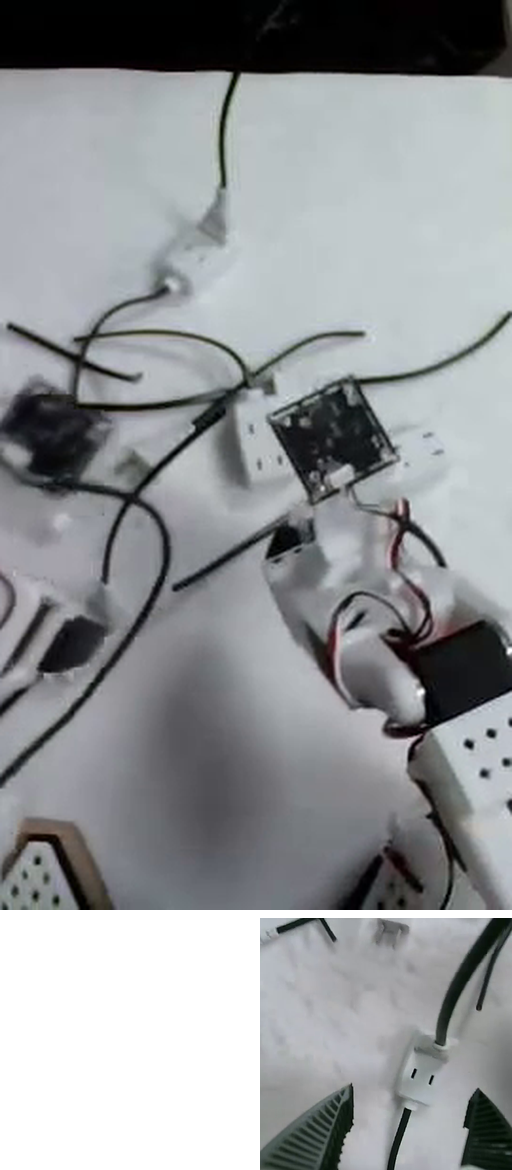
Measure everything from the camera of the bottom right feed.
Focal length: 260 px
The Euclidean distance from the white outlet socket at (421,1073) to the point at (278,920) measures 16 cm.
The distance from the camera to the white outlet socket at (421,1073) is 19 cm.
The depth at the point at (477,1041) is 18 cm.
